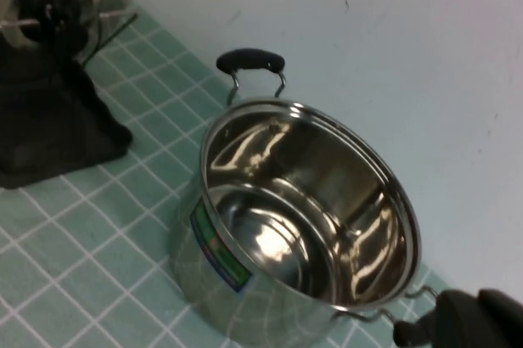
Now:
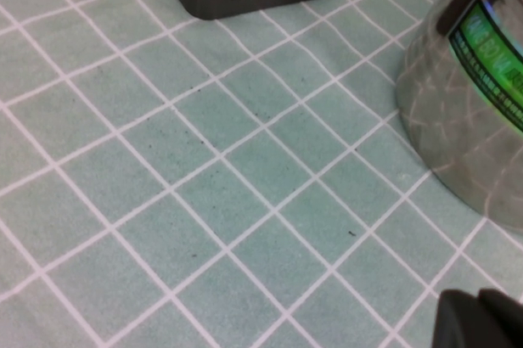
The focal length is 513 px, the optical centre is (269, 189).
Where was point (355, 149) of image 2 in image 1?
[130, 293]
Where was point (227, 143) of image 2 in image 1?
[20, 299]
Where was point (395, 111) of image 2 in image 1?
[166, 256]
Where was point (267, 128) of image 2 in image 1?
[57, 283]
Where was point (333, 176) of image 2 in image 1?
[109, 318]
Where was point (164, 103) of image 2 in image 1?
out of view
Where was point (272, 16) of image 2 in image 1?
[71, 179]
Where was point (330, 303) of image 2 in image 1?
out of view
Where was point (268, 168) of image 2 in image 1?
[54, 318]
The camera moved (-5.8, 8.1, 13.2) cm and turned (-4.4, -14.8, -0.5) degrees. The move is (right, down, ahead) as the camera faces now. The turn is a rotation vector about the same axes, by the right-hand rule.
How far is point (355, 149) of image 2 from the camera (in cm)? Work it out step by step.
Match in image 1: (130, 293)
Lens distortion: small
Without the rotation = (130, 293) rotated by (4.4, 14.8, 0.5) degrees = (266, 249)
Shift in y = 249 - 149 = 100 px
Pixels from centre = 249 - 189 = 60 px
Depth = (focal length · move down - pixels from centre · move ahead) / shift = (513 · 8.1 - 60 · 13.2) / 100 = (4155.3 - 792) / 100 = 3363.3 / 100 = 33.6 cm
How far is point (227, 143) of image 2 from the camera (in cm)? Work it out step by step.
Match in image 1: (20, 299)
Lens distortion: small
Without the rotation = (20, 299) rotated by (4.4, 14.8, 0.5) degrees = (170, 249)
Shift in y = 249 - 143 = 106 px
Pixels from centre = 249 - 189 = 60 px
Depth = (focal length · move down - pixels from centre · move ahead) / shift = (513 · 8.1 - 60 · 13.2) / 106 = (4155.3 - 792) / 106 = 3363.3 / 106 = 31.7 cm
